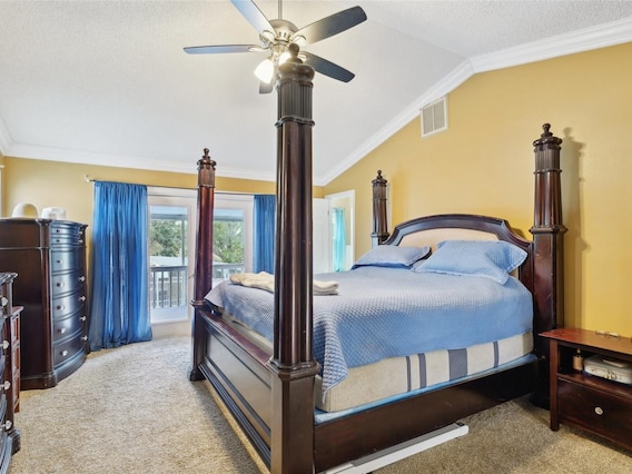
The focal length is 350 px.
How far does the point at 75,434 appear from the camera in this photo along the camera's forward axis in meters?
2.22

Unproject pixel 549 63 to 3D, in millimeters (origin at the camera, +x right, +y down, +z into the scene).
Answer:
(1904, -1413, 2852)

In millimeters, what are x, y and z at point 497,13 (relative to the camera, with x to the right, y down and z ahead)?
(1267, -1554, 2432)

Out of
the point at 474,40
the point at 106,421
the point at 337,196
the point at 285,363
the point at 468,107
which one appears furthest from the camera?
the point at 337,196

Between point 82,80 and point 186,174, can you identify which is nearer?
point 82,80

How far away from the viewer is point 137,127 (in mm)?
3699

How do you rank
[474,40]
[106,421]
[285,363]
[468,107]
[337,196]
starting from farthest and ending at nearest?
[337,196] > [468,107] > [474,40] > [106,421] > [285,363]

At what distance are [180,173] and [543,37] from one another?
13.4ft

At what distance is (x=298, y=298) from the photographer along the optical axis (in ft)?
4.71

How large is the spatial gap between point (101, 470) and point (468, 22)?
3700 millimetres

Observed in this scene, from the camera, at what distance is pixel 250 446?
6.91ft

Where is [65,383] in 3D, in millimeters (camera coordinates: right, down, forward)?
(-2199, 1282, 3045)

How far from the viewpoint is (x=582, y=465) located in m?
1.91

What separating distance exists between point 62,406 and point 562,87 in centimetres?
458

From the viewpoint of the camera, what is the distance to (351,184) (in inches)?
202

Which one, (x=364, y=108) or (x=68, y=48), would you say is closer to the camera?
(x=68, y=48)

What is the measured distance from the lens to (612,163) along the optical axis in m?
2.49

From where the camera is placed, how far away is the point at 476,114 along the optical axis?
11.1 feet

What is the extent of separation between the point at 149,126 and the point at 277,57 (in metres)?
2.18

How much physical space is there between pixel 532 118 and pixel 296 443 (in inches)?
121

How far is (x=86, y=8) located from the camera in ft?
7.66

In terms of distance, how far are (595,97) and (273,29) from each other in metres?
2.40

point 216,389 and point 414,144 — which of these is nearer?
point 216,389
